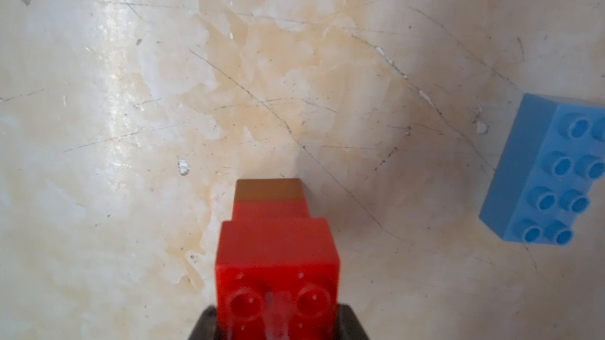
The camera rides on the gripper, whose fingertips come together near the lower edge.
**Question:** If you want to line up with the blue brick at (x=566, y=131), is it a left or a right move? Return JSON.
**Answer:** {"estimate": "right"}

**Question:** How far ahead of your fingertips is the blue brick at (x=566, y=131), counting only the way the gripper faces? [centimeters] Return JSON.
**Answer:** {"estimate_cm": 6}

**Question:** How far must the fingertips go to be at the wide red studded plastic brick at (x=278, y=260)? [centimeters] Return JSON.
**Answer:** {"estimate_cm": 3}

